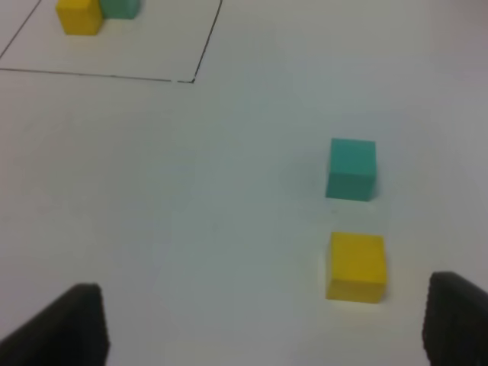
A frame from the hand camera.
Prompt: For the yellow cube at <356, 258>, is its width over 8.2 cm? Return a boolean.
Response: false

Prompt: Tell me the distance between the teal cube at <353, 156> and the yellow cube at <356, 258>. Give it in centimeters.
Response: approximately 10.2 cm

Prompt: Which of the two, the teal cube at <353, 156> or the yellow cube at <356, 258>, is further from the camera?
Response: the teal cube

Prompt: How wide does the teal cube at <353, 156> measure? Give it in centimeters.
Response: approximately 4.0 cm

